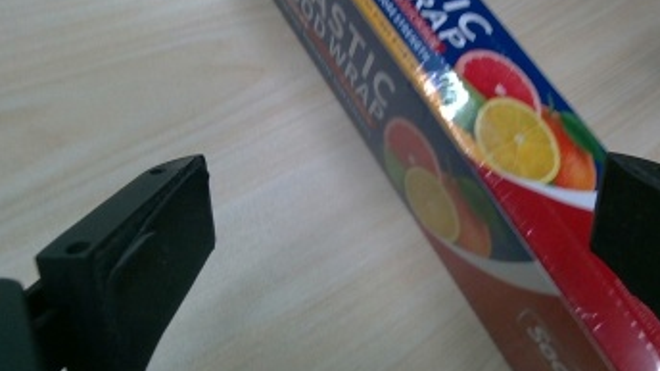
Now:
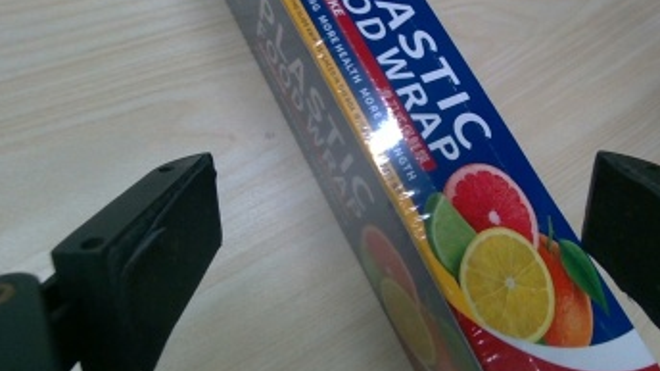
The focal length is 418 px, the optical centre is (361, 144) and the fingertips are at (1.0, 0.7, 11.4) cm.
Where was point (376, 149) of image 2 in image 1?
[394, 39]
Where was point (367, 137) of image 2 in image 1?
[385, 30]
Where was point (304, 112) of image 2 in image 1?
[326, 36]
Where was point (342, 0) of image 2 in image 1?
out of view
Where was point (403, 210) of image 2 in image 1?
[421, 84]
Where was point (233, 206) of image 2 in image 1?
[266, 125]
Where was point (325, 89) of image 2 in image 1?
out of view
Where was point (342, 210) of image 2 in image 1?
[365, 120]
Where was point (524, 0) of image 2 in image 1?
out of view
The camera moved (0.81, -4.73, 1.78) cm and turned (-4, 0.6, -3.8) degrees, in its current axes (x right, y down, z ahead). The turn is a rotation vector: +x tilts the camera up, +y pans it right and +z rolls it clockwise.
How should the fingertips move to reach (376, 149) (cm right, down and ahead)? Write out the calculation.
Same point in image 1: (394, 39)
Lens distortion: small
Corrected for the turn = (394, 39) rotated by (4, -0.6, 3.8) degrees = (398, 10)
Shift in y = 10 − 149 = -139 px
Pixels from centre = 10 − 144 = -134 px
Depth = (focal length × move down − pixels from centre × move ahead) / shift = (418 × (-4.73) − (-134) × 1.78) / (-139) = (-1977.14 − (-238.52)) / (-139) = -1738.62 / (-139) = 12.5 cm
Right of the camera = (x − centre x) × depth / focal length = (376 − 361) × 12.5 / 418 = 0.4 cm
Down from the camera = (y − centre y) × depth / focal length = (149 − 144) × 12.5 / 418 = 0.1 cm
From the fingertips = (right, down, depth) − fingertips = (0.4, 0.1, 12.5) − (1.0, 0.7, 11.4) = (-0.6, -0.6, 1.1) cm
Between the fingers? maybe
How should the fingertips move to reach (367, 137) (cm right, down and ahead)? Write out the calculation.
Same point in image 1: (385, 30)
Lens distortion: small
Corrected for the turn = (385, 30) rotated by (4, -0.6, 3.8) degrees = (390, 0)
Shift in y = 0 − 137 = -137 px
Pixels from centre = 0 − 144 = -144 px
Depth = (focal length × move down − pixels from centre × move ahead) / shift = (418 × (-4.73) − (-144) × 1.78) / (-137) = (-1977.14 − (-256.32)) / (-137) = -1720.82 / (-137) = 12.6 cm
Right of the camera = (x − centre x) × depth / focal length = (367 − 361) × 12.6 / 418 = 0.2 cm
Down from the camera = (y − centre y) × depth / focal length = (137 − 144) × 12.6 / 418 = -0.2 cm
From the fingertips = (right, down, depth) − fingertips = (0.2, -0.2, 12.6) − (1.0, 0.7, 11.4) = (-0.8, -0.9, 1.2) cm
Between the fingers? maybe
